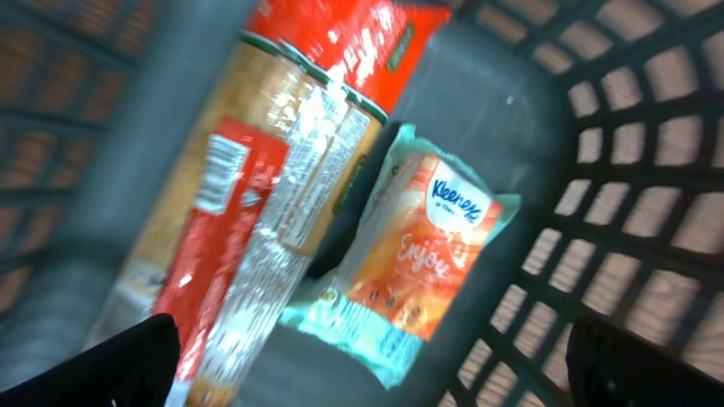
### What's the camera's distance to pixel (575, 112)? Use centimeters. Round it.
20 cm

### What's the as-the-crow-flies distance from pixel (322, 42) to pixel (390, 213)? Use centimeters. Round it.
9 cm

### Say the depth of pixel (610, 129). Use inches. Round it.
7 in

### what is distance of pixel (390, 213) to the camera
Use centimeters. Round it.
17 cm

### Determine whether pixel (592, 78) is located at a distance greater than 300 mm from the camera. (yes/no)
no

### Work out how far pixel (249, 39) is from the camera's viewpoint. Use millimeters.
176 mm

